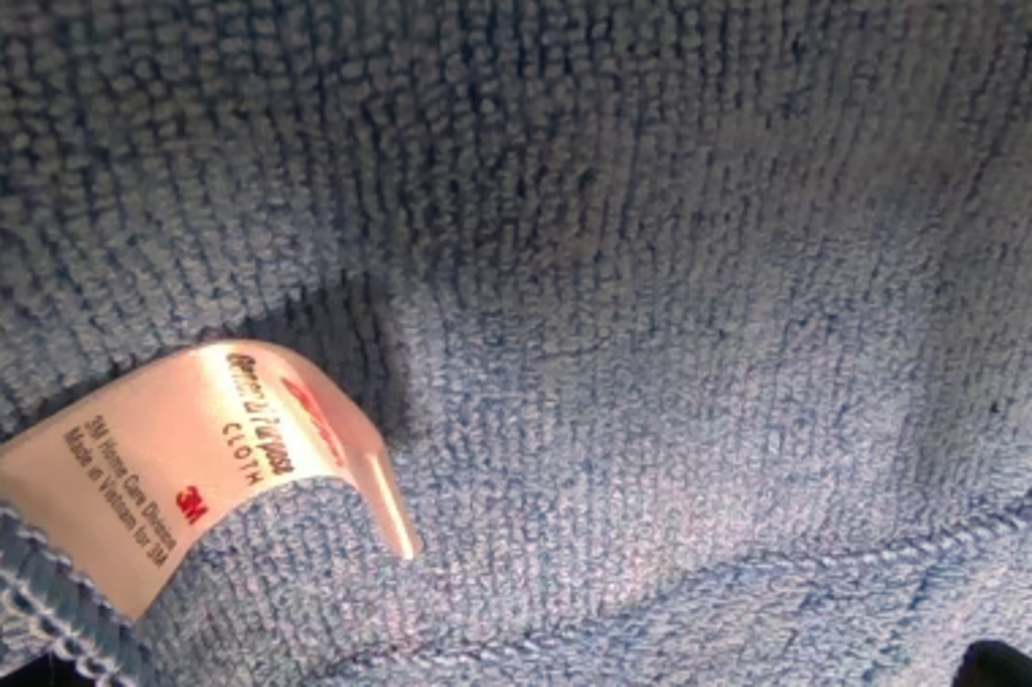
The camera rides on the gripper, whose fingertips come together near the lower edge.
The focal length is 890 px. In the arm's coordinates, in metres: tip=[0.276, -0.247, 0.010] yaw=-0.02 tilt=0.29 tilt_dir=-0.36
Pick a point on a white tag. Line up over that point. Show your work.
White tag: pixel (229, 422)
Spot straight below the gripper: (494, 590)
Gap right in the picture ≈ -0.026 m
Gap up in the picture ≈ 0.032 m
Picture right, in the arm's axes = (cos(yaw), sin(yaw)) = (cos(-0.02), sin(-0.02)) = (1.000, -0.020)
Picture up, in the arm's axes = (-sin(yaw), cos(yaw)) = (0.020, 1.000)
Move = gap right · picture right + gap up · picture up = -0.026 · (1.000, -0.020) + 0.032 · (0.020, 1.000) = (-0.025, 0.033) m
Goal = tip + move = (0.276, -0.247) + (-0.025, 0.033) = (0.251, -0.214) m
Length of the move = √((-0.025)² + 0.033²) = 0.041 m
Lined up already (within 0.02 m)? 0.041 ≥ 0.02, so no
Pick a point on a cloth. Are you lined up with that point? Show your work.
Cloth: pixel (813, 234)
Spot straight below the gripper: (494, 590)
Gap right in the picture ≈ 0.032 m
Gap up in the picture ≈ 0.045 m
Picture right, in the arm's axes = (cos(yaw), sin(yaw)) = (cos(-0.02), sin(-0.02)) = (1.000, -0.020)
Picture up, in the arm's axes = (-sin(yaw), cos(yaw)) = (0.020, 1.000)
Move = gap right · picture right + gap up · picture up = 0.032 · (1.000, -0.020) + 0.045 · (0.020, 1.000) = (0.033, 0.044) m
Goal = tip + move = (0.276, -0.247) + (0.033, 0.044) = (0.309, -0.203) m
Length of the move = √(0.033² + 0.044²) = 0.055 m
Lined up (within 0.02 m)? 0.055 ≥ 0.02, so no
